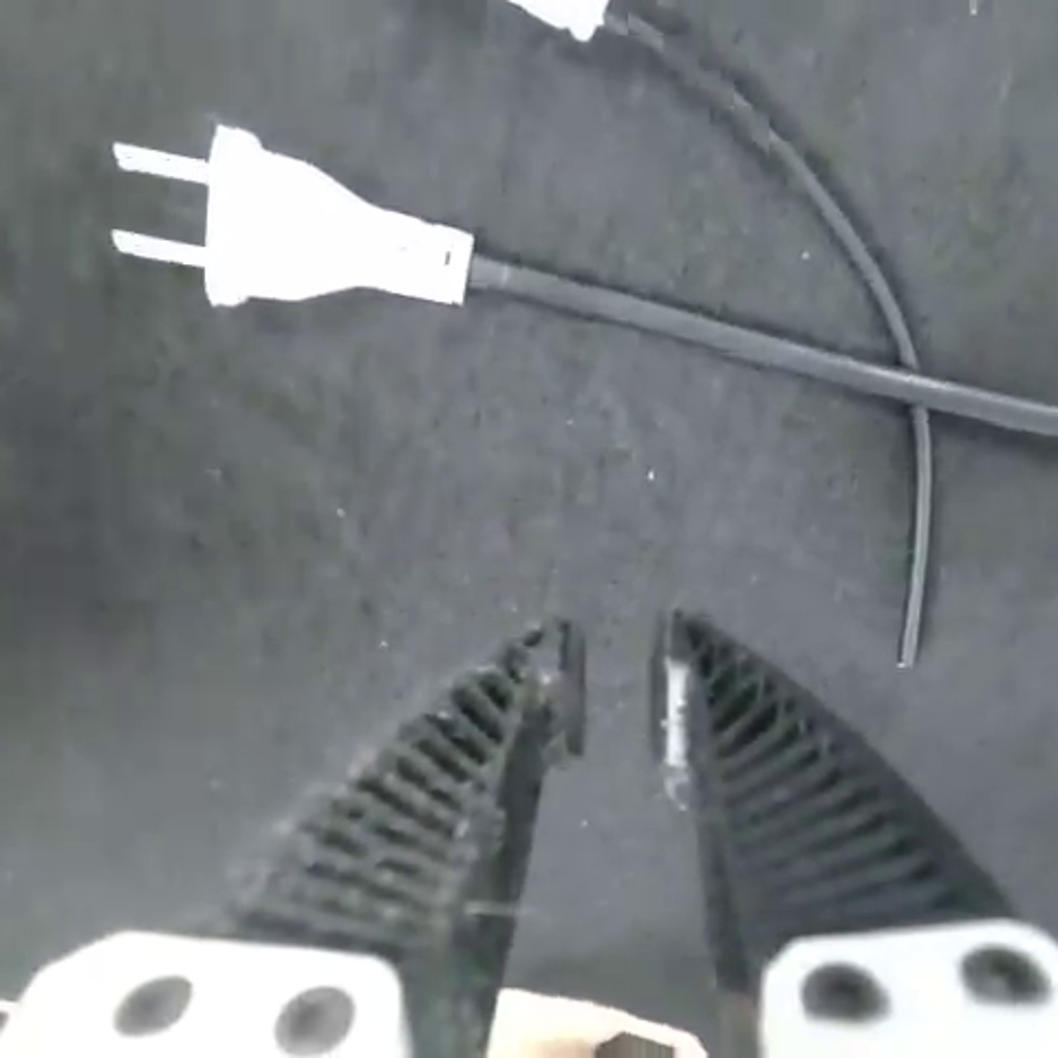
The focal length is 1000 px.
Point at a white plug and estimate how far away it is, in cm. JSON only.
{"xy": [289, 236], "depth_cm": 16.1}
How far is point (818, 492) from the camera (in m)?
0.179
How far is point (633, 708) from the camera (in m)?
0.195
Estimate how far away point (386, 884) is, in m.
0.087
